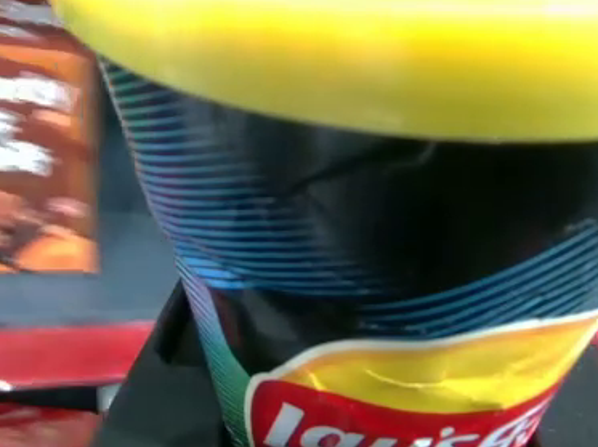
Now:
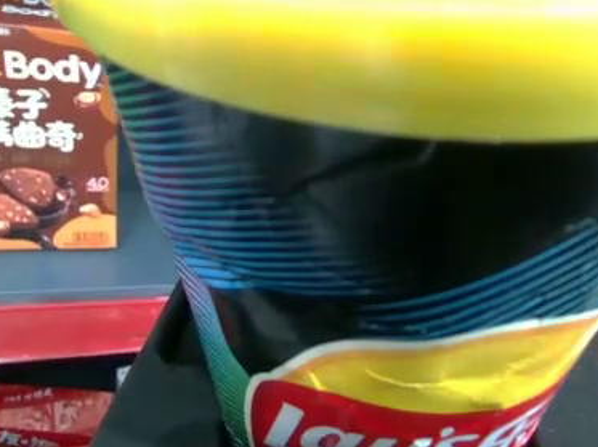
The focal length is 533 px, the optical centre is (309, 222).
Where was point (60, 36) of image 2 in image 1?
[25, 54]
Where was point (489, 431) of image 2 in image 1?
on the gripper
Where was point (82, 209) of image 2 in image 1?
[52, 231]
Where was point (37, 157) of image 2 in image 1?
[2, 178]
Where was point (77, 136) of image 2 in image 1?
[45, 158]
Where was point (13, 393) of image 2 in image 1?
out of view
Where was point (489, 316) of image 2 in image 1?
on the gripper
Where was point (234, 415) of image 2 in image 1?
on the gripper
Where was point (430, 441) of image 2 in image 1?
on the gripper
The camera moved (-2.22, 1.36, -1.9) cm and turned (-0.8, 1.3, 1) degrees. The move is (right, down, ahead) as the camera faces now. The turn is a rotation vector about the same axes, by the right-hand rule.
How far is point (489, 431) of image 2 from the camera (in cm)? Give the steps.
In image 1: it moves with the camera, so can't triangulate
Estimated depth: about 6.5 cm
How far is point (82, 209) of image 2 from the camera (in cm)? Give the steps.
In image 1: (52, 231)
Lens distortion: small
With the camera's turn undone = (52, 231) rotated by (0.8, -1.3, -1) degrees = (37, 228)
Shift in x = 37 - 82 = -45 px
Pixels from centre = 37 - 309 = -272 px
Depth = (focal length * move right - pixels from centre * move ahead) / shift = (533 * (-2.22) - (-272) * (-1.9)) / (-45) = (-1183.26 - 516.8) / (-45) = -1700.06 / (-45) = 37.8 cm
